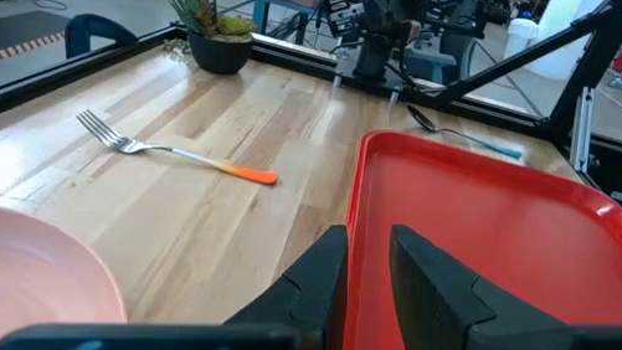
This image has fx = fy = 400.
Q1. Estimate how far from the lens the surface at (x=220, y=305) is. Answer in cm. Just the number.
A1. 28.2

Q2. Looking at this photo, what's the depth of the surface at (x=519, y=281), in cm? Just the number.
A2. 36.0

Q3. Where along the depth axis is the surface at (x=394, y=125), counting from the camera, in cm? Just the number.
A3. 62.6

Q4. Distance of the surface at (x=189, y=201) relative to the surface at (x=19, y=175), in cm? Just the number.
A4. 14.1

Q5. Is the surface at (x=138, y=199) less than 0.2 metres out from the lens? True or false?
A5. False

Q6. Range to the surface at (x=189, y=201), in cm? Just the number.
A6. 37.1

